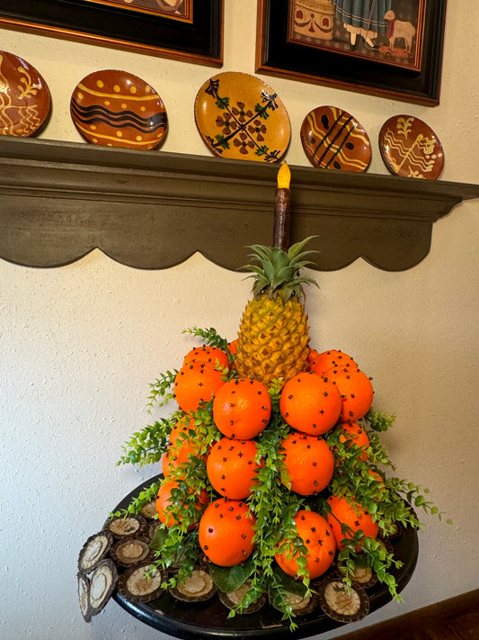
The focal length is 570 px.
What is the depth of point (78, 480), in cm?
98.1
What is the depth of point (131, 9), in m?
0.893
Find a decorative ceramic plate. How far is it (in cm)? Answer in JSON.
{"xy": [242, 118], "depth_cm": 98.9}
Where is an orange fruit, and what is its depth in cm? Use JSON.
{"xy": [226, 532], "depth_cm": 68.1}
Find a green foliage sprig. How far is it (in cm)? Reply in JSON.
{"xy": [148, 443], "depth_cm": 81.4}
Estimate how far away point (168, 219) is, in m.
0.964
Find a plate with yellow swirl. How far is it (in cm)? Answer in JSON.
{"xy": [119, 111], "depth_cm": 90.9}
